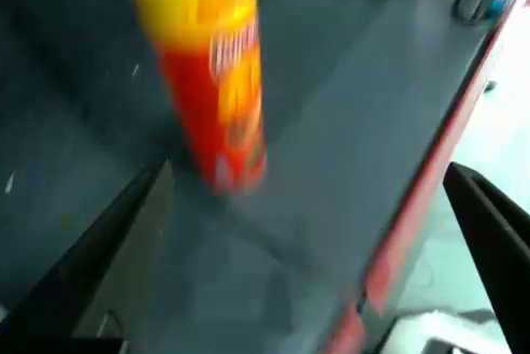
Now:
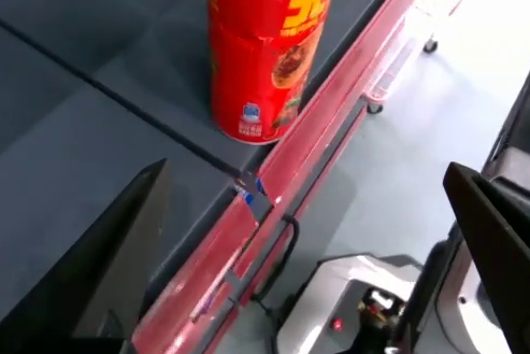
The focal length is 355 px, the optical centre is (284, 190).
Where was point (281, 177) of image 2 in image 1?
[384, 285]
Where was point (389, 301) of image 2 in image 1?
out of view
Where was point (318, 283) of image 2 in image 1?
[395, 342]
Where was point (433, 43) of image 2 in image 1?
[489, 83]
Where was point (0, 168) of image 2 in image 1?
[167, 296]
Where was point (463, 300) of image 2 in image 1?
out of view
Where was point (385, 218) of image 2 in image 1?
[457, 267]
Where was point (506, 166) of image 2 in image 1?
out of view
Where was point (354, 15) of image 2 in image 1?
[434, 127]
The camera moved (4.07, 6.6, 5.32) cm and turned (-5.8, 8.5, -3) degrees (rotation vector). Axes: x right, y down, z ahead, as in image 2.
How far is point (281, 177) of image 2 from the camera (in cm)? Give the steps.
Same point in image 1: (384, 285)
Lens distortion: small
With the camera's turn undone = (384, 285) rotated by (5.8, -8.5, 3) degrees = (324, 249)
Disparity in y = 249 - 177 = 72 px
Pixels from centre = 249 - 190 = 59 px
Depth = (focal length * move down - pixels from centre * move ahead) / disparity = (355 * 6.6 - 59 * 5.32) / 72 = (2343 - 313.88) / 72 = 2029.12 / 72 = 28.2 cm
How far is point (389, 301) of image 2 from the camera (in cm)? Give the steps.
Same point in image 1: out of view, so can't triangulate
Depth ≈ 101.2 cm
